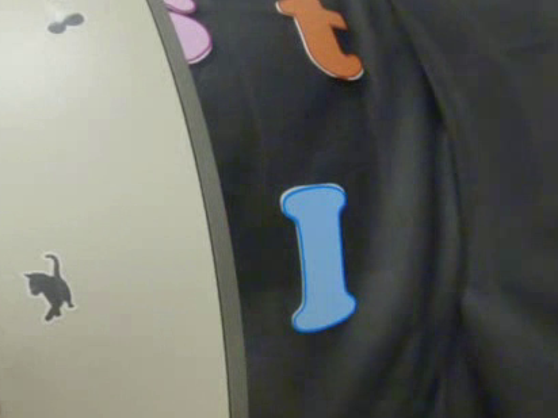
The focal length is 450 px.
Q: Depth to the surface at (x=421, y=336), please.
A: Estimated at 94.5 cm.
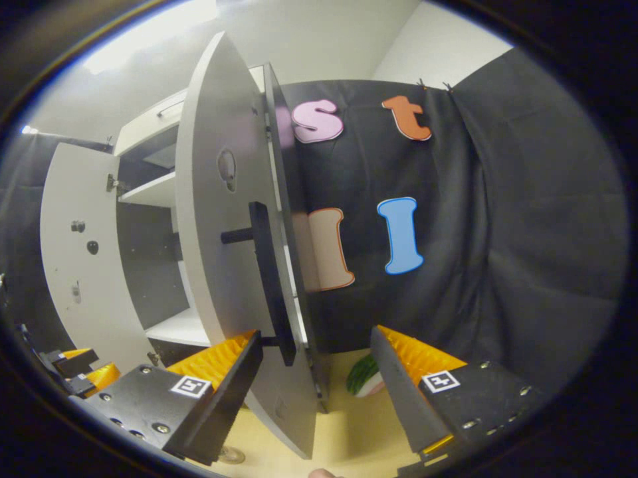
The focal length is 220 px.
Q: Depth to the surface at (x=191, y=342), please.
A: Estimated at 38.0 cm.
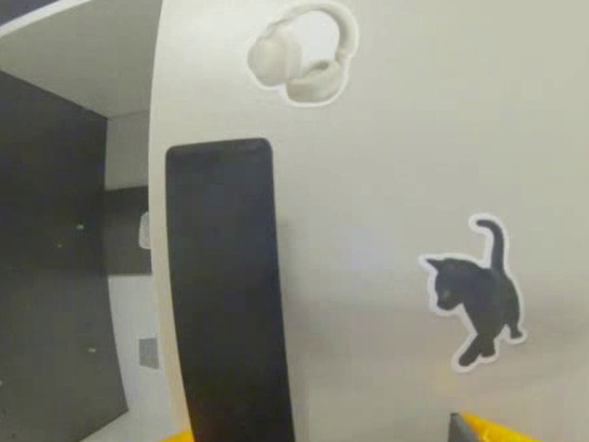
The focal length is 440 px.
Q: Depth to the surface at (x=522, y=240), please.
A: Estimated at 14.1 cm.
